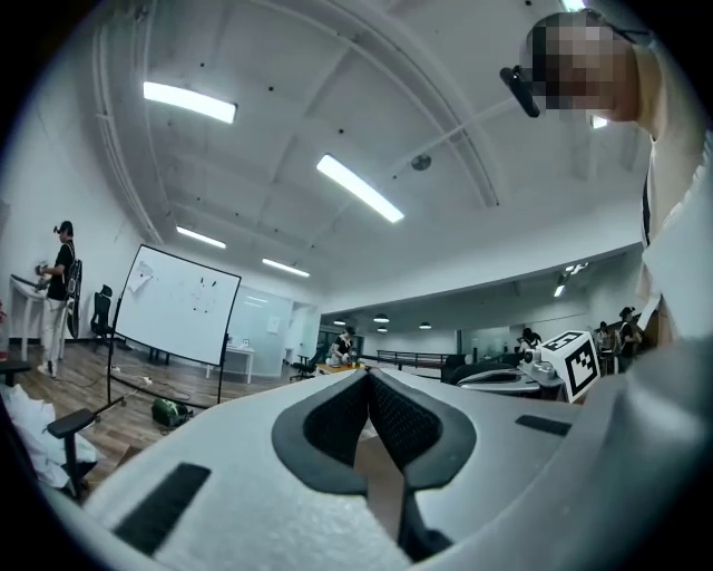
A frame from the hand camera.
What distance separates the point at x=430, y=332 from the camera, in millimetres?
It's about 4726mm away.
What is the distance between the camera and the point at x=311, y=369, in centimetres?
The depth is 405.4cm.
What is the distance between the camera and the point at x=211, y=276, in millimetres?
Depth: 1310mm.
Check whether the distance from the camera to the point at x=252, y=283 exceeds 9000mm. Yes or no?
No.
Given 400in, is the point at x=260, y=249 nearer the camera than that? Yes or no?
Yes.
